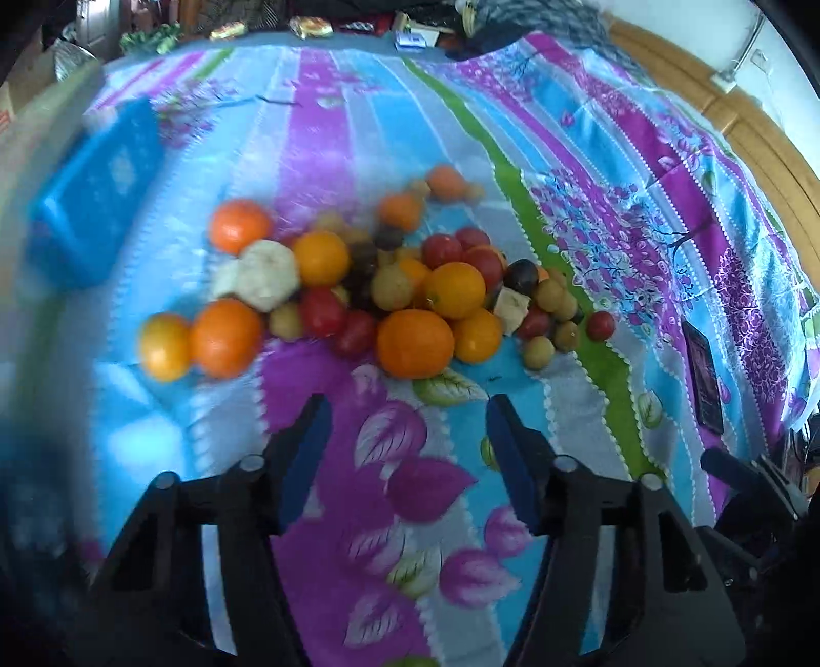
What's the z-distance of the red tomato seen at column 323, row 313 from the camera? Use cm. about 16.0 cm
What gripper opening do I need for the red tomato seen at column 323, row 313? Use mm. about 24 mm
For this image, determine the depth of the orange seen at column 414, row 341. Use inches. about 6.5 in
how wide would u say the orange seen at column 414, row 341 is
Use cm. about 4.3 cm
